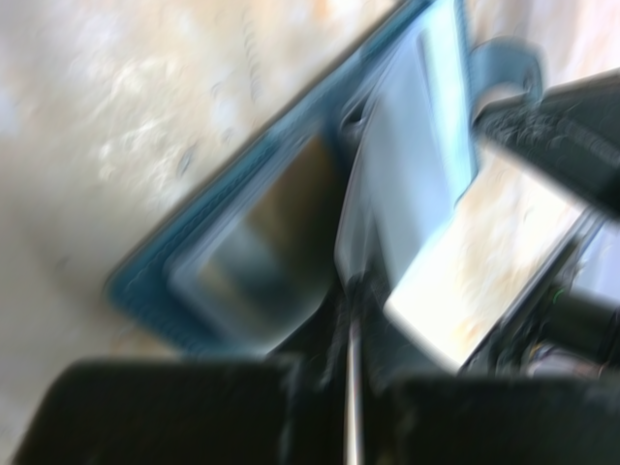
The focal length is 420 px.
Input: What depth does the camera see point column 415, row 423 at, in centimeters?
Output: 3.0 cm
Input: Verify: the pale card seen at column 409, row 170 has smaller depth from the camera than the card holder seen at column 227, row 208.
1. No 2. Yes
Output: 1. No
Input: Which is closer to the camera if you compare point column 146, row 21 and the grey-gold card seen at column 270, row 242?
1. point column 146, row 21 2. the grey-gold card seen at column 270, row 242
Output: 1. point column 146, row 21
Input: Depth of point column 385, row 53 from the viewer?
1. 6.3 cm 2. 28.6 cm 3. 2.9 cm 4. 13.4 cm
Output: 4. 13.4 cm
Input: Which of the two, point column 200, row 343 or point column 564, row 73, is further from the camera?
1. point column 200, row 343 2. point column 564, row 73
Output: 2. point column 564, row 73
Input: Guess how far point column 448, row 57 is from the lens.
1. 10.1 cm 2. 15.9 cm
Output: 2. 15.9 cm
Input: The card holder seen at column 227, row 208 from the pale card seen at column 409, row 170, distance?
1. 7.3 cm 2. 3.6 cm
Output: 1. 7.3 cm
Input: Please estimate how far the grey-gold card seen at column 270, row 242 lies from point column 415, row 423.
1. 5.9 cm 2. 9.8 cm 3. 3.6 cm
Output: 2. 9.8 cm
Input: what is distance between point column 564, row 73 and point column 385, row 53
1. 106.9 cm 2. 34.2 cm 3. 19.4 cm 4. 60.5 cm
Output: 3. 19.4 cm
